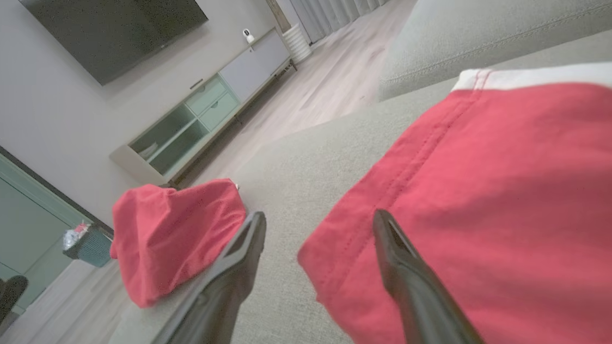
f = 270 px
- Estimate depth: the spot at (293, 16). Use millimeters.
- Approximately 3762 mm.
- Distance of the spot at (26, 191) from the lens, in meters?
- About 1.829 m from the camera.
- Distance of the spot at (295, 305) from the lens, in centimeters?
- That's 18.8 cm.
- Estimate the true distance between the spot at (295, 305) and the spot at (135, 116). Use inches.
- 97.3 in
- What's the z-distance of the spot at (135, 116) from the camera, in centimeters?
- It's 219.4 cm away.
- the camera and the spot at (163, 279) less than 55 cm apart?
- yep
